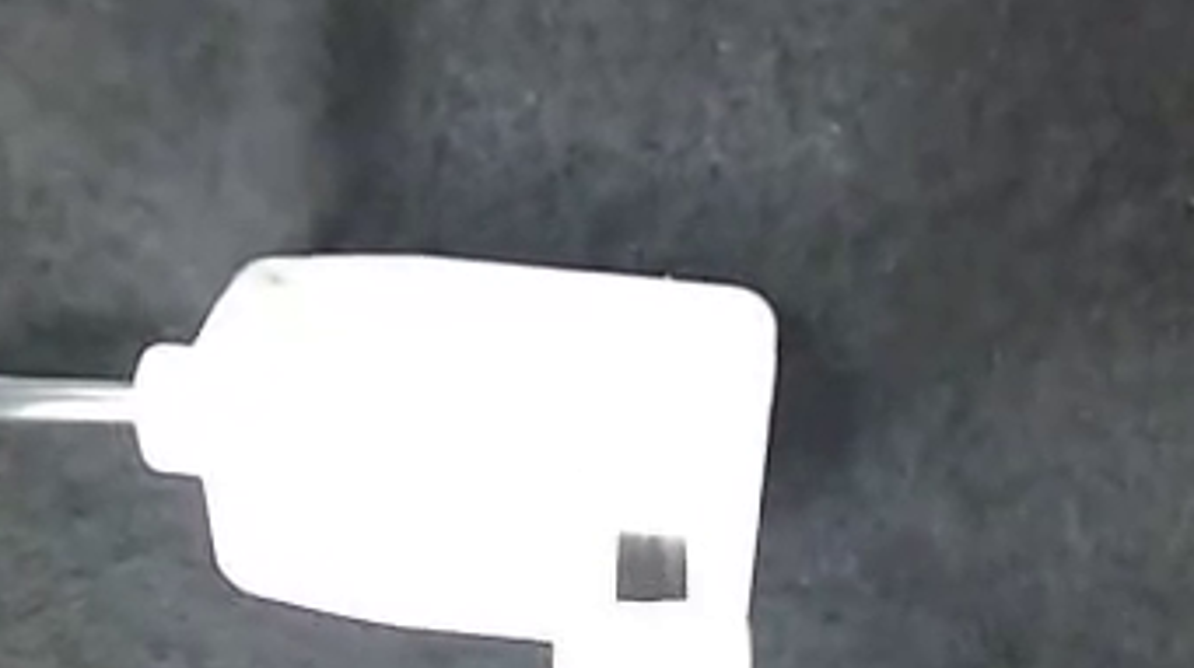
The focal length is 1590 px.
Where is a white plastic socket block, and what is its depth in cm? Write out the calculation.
Location: (428, 438)
Edges: (137, 415), (761, 475)
Size in the image = √((761 - 137)² + (475 - 415)²) = 627 px
True size ≈ 5.6 cm
Depth = focal length × true size / size in the image = 1590 × 5.6 / 627 = 14.2 cm
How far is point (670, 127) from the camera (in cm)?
13.5
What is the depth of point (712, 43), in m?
0.130
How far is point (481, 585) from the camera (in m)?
0.148
